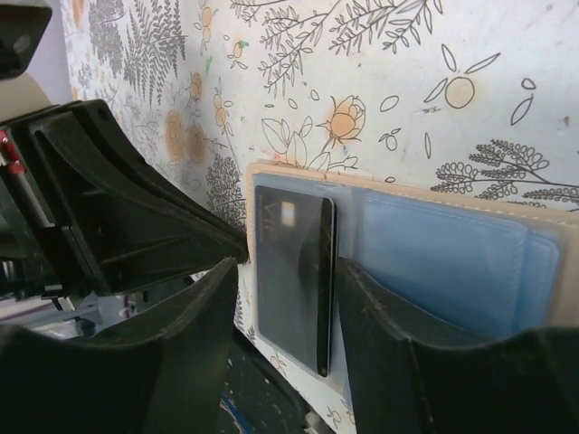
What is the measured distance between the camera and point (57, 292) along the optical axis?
184 mm

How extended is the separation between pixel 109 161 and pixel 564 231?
0.666ft

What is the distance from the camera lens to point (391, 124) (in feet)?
0.420

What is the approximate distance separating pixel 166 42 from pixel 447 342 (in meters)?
0.286

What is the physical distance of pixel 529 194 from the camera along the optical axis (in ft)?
0.319

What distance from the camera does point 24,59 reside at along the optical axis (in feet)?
0.574

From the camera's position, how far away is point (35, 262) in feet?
0.581

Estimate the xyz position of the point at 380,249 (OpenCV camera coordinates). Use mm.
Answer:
(34, 11, 132)

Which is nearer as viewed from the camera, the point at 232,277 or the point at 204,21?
the point at 232,277

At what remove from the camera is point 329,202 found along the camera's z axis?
0.480 ft

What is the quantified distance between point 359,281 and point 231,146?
135 millimetres

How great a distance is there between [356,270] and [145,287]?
0.134 m

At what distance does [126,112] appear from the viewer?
1.240 ft

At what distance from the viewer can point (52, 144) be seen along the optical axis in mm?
157

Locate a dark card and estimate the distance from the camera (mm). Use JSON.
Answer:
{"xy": [294, 271], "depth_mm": 171}

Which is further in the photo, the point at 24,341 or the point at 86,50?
the point at 86,50

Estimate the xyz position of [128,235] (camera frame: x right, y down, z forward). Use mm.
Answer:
(-90, 8, 195)

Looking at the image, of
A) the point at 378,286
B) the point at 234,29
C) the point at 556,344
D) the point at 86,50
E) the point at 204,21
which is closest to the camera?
the point at 556,344
